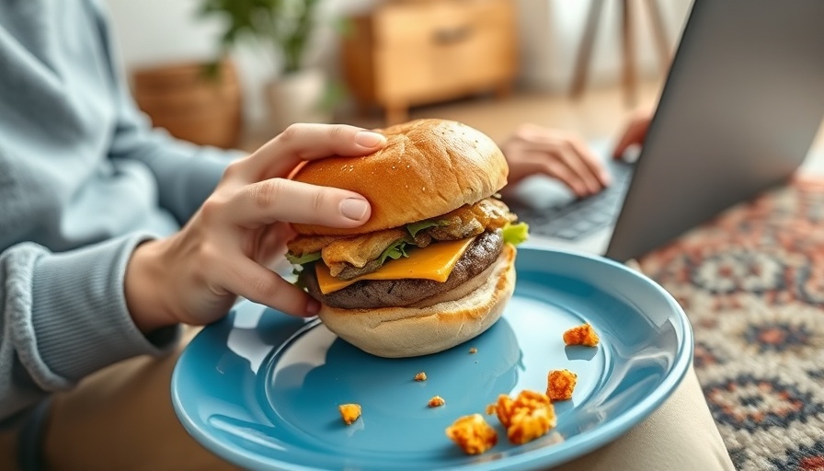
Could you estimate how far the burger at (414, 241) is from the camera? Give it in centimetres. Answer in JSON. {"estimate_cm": 51.0}
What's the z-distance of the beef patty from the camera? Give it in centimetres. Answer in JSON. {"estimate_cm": 50.6}
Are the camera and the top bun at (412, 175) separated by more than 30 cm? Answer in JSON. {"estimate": true}
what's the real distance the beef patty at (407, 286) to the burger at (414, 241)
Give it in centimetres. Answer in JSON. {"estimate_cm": 2.1}
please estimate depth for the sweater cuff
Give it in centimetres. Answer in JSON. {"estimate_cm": 52.5}
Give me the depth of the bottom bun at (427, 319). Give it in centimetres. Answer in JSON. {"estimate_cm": 50.3}
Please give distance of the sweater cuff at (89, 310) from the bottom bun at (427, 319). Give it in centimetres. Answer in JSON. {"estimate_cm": 16.2}
